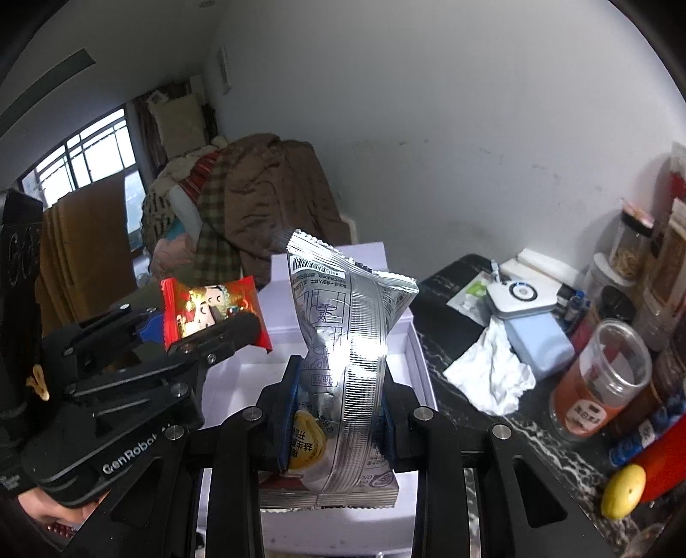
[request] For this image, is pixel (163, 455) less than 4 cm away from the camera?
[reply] No
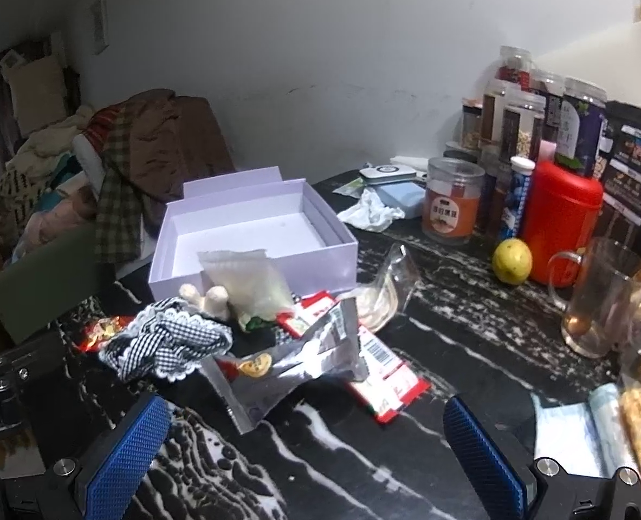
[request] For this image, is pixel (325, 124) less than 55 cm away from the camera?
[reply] No
